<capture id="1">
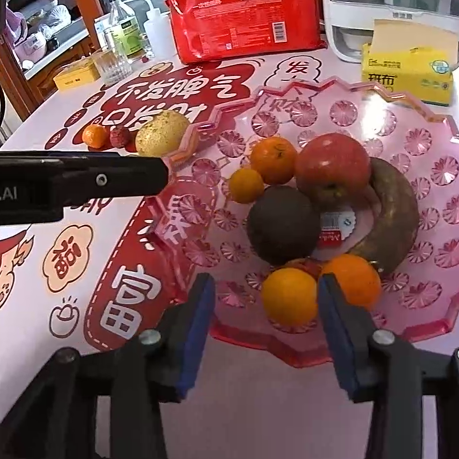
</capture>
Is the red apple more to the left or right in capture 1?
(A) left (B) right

B

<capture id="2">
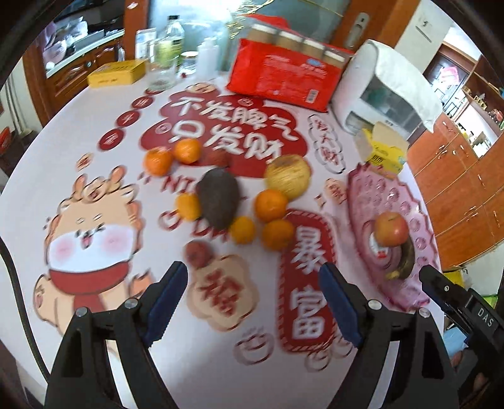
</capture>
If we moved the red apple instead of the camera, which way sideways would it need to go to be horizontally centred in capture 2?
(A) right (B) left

B

